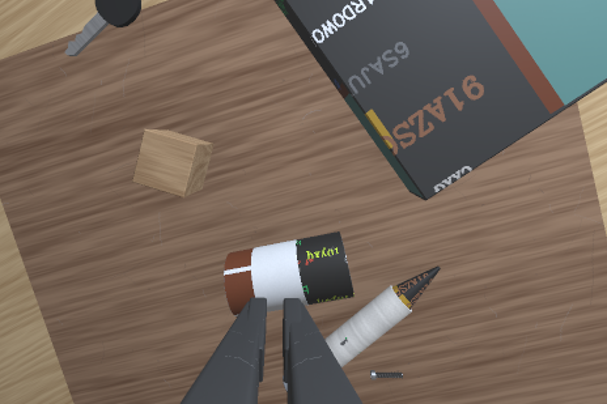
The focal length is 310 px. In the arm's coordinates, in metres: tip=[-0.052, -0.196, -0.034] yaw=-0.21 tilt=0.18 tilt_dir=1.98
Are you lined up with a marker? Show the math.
Marker: pixel (377, 318)
Going straight down, the gripper lands at: (276, 303)
Error right in the image ~ 0.052 m
Error up in the image ~ -0.013 m
Image right, in the arm's axes = (cos(yaw), sin(yaw)) = (cos(-0.21), sin(-0.21)) = (0.978, -0.208)
Image up, in the arm's axes = (-sin(yaw), cos(yaw)) = (0.208, 0.978)
Move = error right * image right + error up * image up = 0.052 * (0.978, -0.208) + (-0.013) * (0.208, 0.978) = (0.048, -0.024) m
Target = tip + move = (-0.052, -0.196) + (0.048, -0.024) = (-0.004, -0.220) m
Distance to move = sqrt(0.048**2 + (-0.024)**2) = 0.054 m
Lined up (within 0.02 m)? 0.054 >= 0.02, so no
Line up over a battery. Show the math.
Battery: pixel (288, 272)
Going straight down, the gripper lands at: (276, 303)
Error right in the image ~ 0.006 m
Error up in the image ~ 0.016 m
Image right, in the arm's axes = (cos(yaw), sin(yaw)) = (cos(-0.21), sin(-0.21)) = (0.978, -0.208)
Image up, in the arm's axes = (-sin(yaw), cos(yaw)) = (0.208, 0.978)
Move = error right * image right + error up * image up = 0.006 * (0.978, -0.208) + 0.016 * (0.208, 0.978) = (0.009, 0.014) m
Target = tip + move = (-0.052, -0.196) + (0.009, 0.014) = (-0.043, -0.182) m
Distance to move = sqrt(0.009**2 + 0.014**2) = 0.017 m
Lined up to begin with (within 0.02 m)? 0.017 < 0.02, so yes
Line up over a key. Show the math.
Key: pixel (109, 12)
Going straight down, the gripper lands at: (276, 303)
Error right in the image ~ -0.099 m
Error up in the image ~ 0.147 m
Image right, in the arm's axes = (cos(yaw), sin(yaw)) = (cos(-0.21), sin(-0.21)) = (0.978, -0.208)
Image up, in the arm's axes = (-sin(yaw), cos(yaw)) = (0.208, 0.978)
Move = error right * image right + error up * image up = -0.099 * (0.978, -0.208) + 0.147 * (0.208, 0.978) = (-0.066, 0.164) m
Target = tip + move = (-0.052, -0.196) + (-0.066, 0.164) = (-0.118, -0.032) m
Distance to move = sqrt((-0.066)**2 + 0.164**2) = 0.177 m
Lined up to begin with (within 0.02 m)? 0.177 >= 0.02, so no
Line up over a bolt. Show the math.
Bolt: pixel (385, 374)
Going straight down, the gripper lands at: (276, 303)
Error right in the image ~ 0.061 m
Error up in the image ~ -0.055 m
Image right, in the arm's axes = (cos(yaw), sin(yaw)) = (cos(-0.21), sin(-0.21)) = (0.978, -0.208)
Image up, in the arm's axes = (-sin(yaw), cos(yaw)) = (0.208, 0.978)
Move = error right * image right + error up * image up = 0.061 * (0.978, -0.208) + (-0.055) * (0.208, 0.978) = (0.048, -0.066) m
Target = tip + move = (-0.052, -0.196) + (0.048, -0.066) = (-0.004, -0.262) m
Distance to move = sqrt(0.048**2 + (-0.066)**2) = 0.082 m
Lined up to begin with (within 0.02 m)? 0.082 >= 0.02, so no
